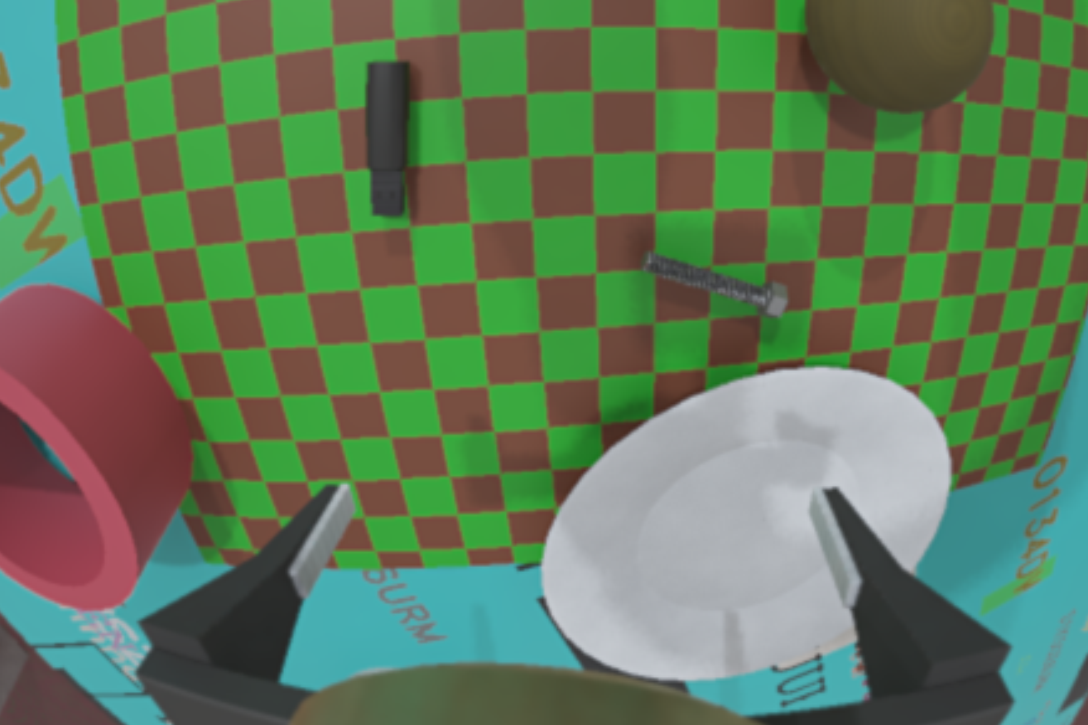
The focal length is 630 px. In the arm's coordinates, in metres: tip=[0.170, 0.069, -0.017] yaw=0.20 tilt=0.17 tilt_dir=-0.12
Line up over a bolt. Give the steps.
Bolt: pixel (719, 281)
Where the gripper would land: (550, 323)
Offset right in the picture ≈ 0.046 m
Offset up in the picture ≈ 0.012 m
Picture right, in the arm's axes = (cos(yaw), sin(yaw)) = (cos(0.20), sin(0.20)) = (0.980, 0.199)
Picture up, in the arm's axes = (-sin(yaw), cos(yaw)) = (-0.199, 0.980)
Move = offset right × picture right + offset up × picture up = 0.046 × (0.980, 0.199) + 0.012 × (-0.199, 0.980) = (0.043, 0.021) m
Goal = tip + move = (0.170, 0.069) + (0.043, 0.021) = (0.213, 0.090) m
Distance to move = √(0.043² + 0.021²) = 0.048 m
Already lined up (within 0.02 m)? 0.048 ≥ 0.02, so no
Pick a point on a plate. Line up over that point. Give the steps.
Plate: pixel (734, 527)
Where the gripper would land: (550, 323)
Offset right in the picture ≈ 0.058 m
Offset up in the picture ≈ -0.084 m
Picture right, in the arm's axes = (cos(yaw), sin(yaw)) = (cos(0.20), sin(0.20)) = (0.980, 0.199)
Picture up, in the arm's axes = (-sin(yaw), cos(yaw)) = (-0.199, 0.980)
Move = offset right × picture right + offset up × picture up = 0.058 × (0.980, 0.199) + (-0.084) × (-0.199, 0.980) = (0.074, -0.071) m
Goal = tip + move = (0.170, 0.069) + (0.074, -0.071) = (0.244, -0.002) m
Distance to move = √(0.074² + (-0.071)²) = 0.103 m
Already lined up (within 0.02 m)? 0.103 ≥ 0.02, so no
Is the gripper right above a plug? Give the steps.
Plug: pixel (388, 135)
Where the gripper would land: (550, 323)
Offset right in the picture ≈ -0.038 m
Offset up in the picture ≈ 0.057 m
Picture right, in the arm's axes = (cos(yaw), sin(yaw)) = (cos(0.20), sin(0.20)) = (0.980, 0.199)
Picture up, in the arm's axes = (-sin(yaw), cos(yaw)) = (-0.199, 0.980)
Move = offset right × picture right + offset up × picture up = -0.038 × (0.980, 0.199) + 0.057 × (-0.199, 0.980) = (-0.049, 0.048) m
Goal = tip + move = (0.170, 0.069) + (-0.049, 0.048) = (0.121, 0.117) m
Distance to move = √((-0.049)² + 0.048²) = 0.069 m
Lined up (within 0.02 m)? 0.069 ≥ 0.02, so no
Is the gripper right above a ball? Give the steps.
Ball: pixel (900, 18)
Where the gripper would land: (550, 323)
Offset right in the picture ≈ 0.073 m
Offset up in the picture ≈ 0.084 m
Picture right, in the arm's axes = (cos(yaw), sin(yaw)) = (cos(0.20), sin(0.20)) = (0.980, 0.199)
Picture up, in the arm's axes = (-sin(yaw), cos(yaw)) = (-0.199, 0.980)
Move = offset right × picture right + offset up × picture up = 0.073 × (0.980, 0.199) + 0.084 × (-0.199, 0.980) = (0.055, 0.097) m
Goal = tip + move = (0.170, 0.069) + (0.055, 0.097) = (0.225, 0.166) m
Distance to move = √(0.055² + 0.097²) = 0.112 m
Lined up (within 0.02 m)? 0.112 ≥ 0.02, so no
